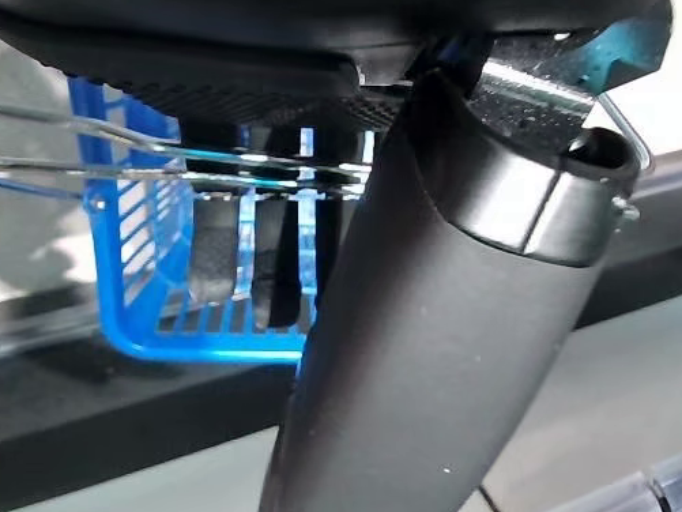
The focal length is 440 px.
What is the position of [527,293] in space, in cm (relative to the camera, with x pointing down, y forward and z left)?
(0.5, 6.4, -2.6)

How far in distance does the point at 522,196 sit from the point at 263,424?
0.80 meters

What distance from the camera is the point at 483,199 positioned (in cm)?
5.8

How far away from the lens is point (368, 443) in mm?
78

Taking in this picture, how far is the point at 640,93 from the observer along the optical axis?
0.85 meters

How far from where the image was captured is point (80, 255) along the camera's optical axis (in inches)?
26.10

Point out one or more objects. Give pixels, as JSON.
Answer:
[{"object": "wire handle", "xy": [130, 173]}]

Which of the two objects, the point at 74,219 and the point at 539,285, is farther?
the point at 74,219

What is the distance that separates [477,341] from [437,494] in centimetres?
3.5

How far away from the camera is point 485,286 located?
6.4 centimetres

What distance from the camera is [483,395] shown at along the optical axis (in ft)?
0.24

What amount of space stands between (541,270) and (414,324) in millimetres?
19

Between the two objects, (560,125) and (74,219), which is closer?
(560,125)

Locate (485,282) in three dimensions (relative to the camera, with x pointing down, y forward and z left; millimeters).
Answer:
(4, 63, -20)

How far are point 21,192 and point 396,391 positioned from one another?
70.6cm

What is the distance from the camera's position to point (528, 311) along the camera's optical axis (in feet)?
0.22

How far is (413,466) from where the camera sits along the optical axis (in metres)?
0.08
